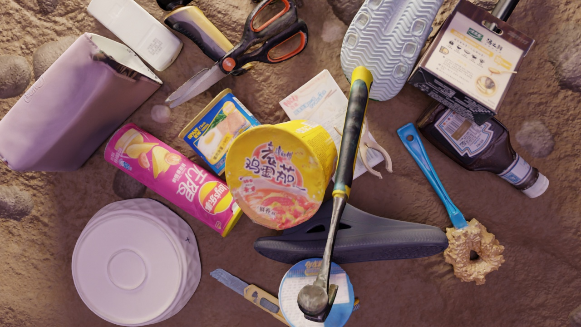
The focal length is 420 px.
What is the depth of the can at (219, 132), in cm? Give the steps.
Edges: (245, 107), (198, 155)
Real span parallel to the image plane: about 9.9 cm
Span in the image = sqrt((245 - 198)^2 + (155 - 107)^2) = 67 px
Distance = focal length * real span / span in the image = 420 * 9.9 / 67 = 62.1 cm
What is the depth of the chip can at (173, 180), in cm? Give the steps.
Edges: (112, 136), (238, 218)
Real span parallel to the image plane: about 22.3 cm
Span in the image = sqrt((238 - 112)^2 + (218 - 136)^2) = 150 px
Distance = focal length * real span / span in the image = 420 * 22.3 / 150 = 62.4 cm
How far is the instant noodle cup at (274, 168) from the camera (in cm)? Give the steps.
Edges: (225, 169), (335, 169)
Real span parallel to the image plane: about 15.0 cm
Span in the image = 335 - 225 = 110 px
Distance = focal length * real span / span in the image = 420 * 15.0 / 110 = 57.3 cm
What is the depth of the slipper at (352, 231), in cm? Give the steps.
Edges: (254, 243), (448, 243)
Real span parallel to the image plane: about 27.9 cm
Span in the image = 448 - 254 = 194 px
Distance = focal length * real span / span in the image = 420 * 27.9 / 194 = 60.4 cm
